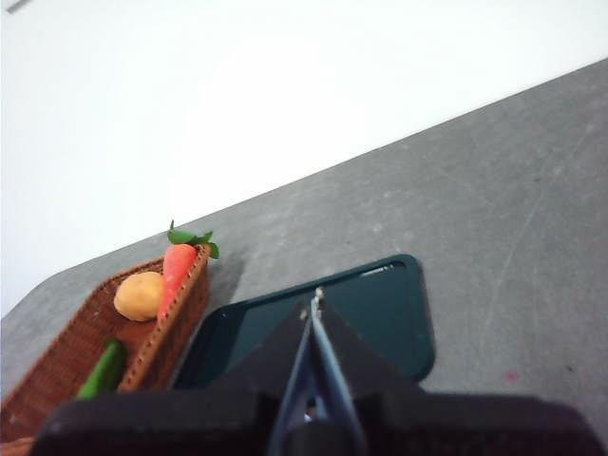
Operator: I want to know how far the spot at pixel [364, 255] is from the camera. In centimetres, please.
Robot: Along the camera's viewing axis, the spot at pixel [364, 255] is 50.4cm out.
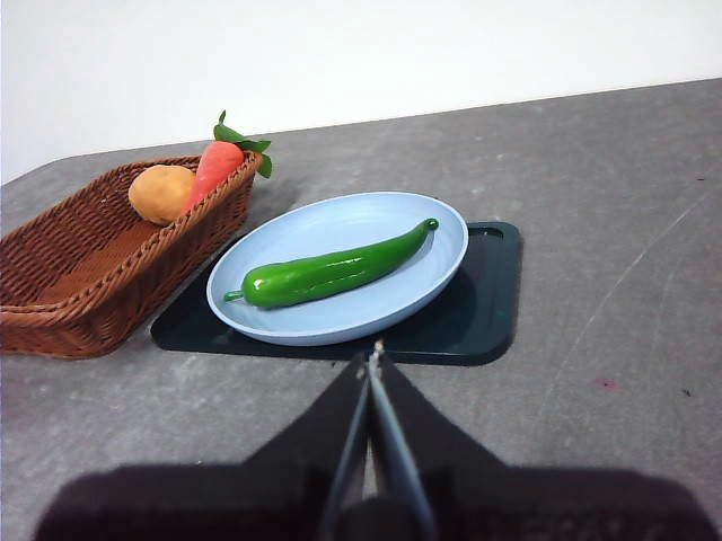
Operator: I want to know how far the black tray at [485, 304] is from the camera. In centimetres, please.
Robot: Along the camera's viewing axis, the black tray at [485, 304] is 33.6cm out.
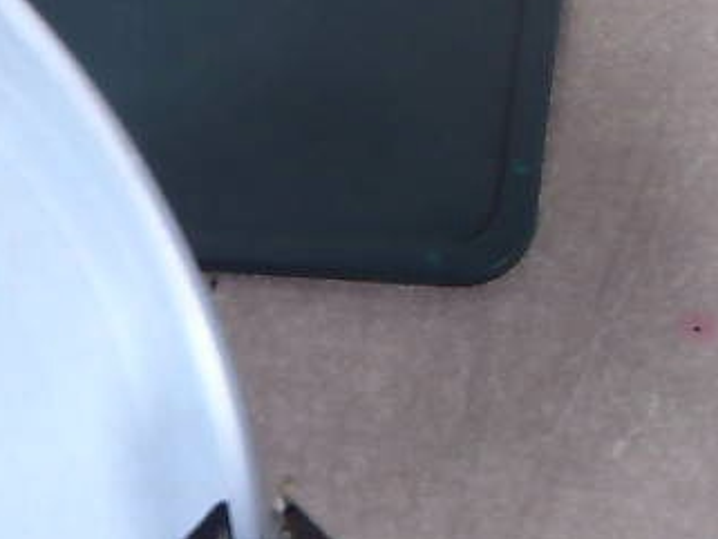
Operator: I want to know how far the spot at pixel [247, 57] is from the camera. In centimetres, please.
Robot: Along the camera's viewing axis, the spot at pixel [247, 57] is 38.4cm out.
